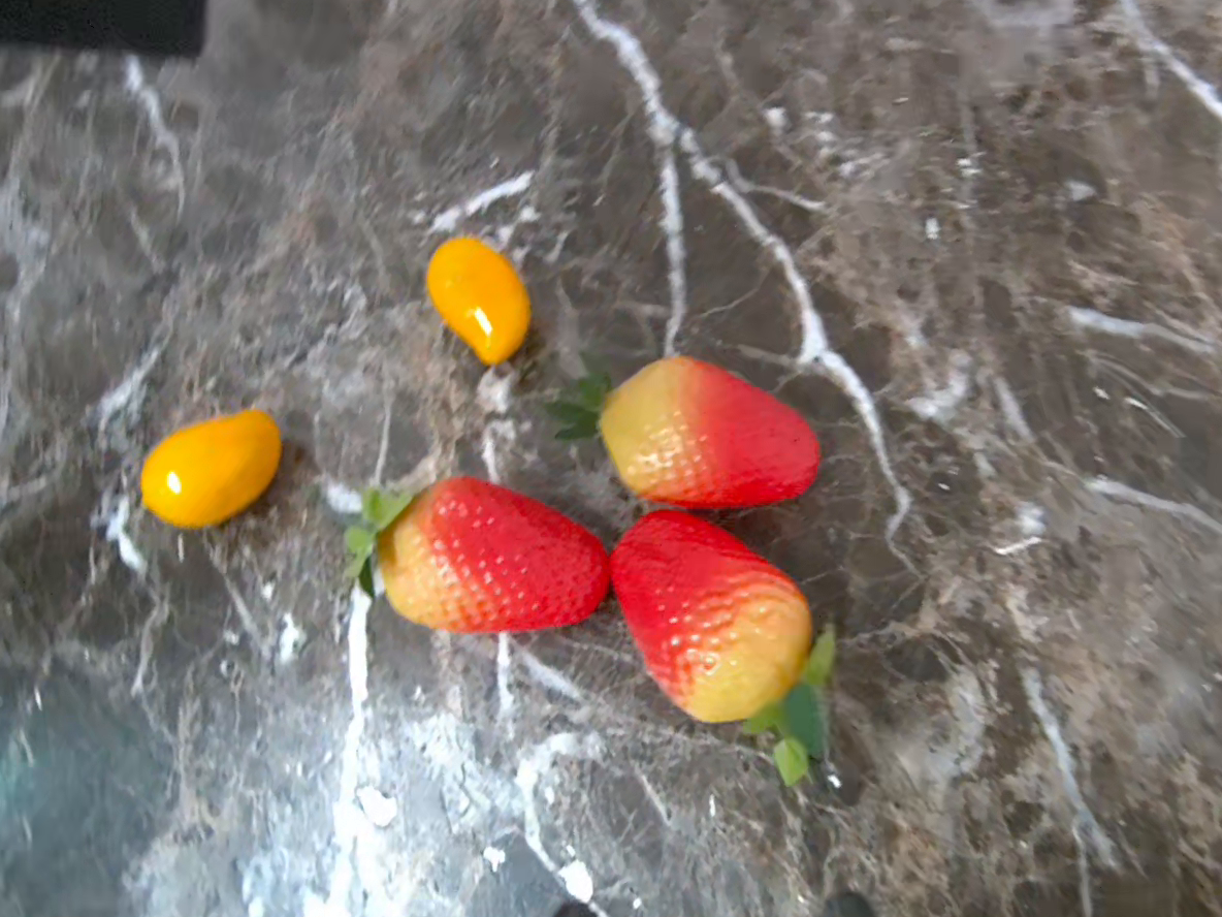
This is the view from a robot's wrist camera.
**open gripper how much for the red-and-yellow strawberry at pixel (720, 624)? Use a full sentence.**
From the image, the width of the red-and-yellow strawberry at pixel (720, 624) is estimated at 39 mm.

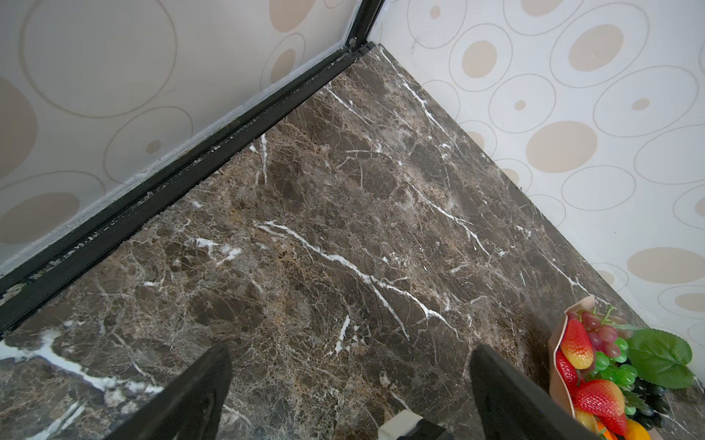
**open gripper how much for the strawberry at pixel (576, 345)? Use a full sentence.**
From the image, the width of the strawberry at pixel (576, 345) is estimated at 38 mm.

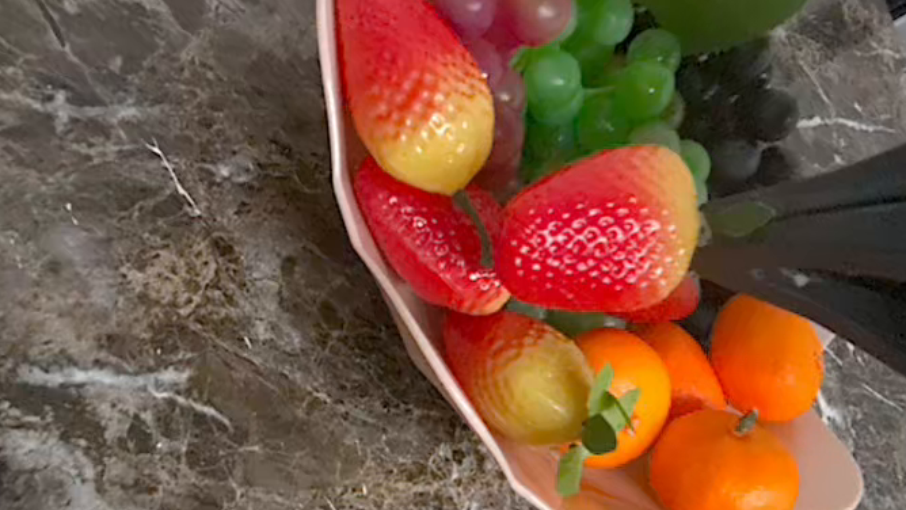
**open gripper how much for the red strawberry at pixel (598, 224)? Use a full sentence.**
From the image, the width of the red strawberry at pixel (598, 224) is estimated at 48 mm.

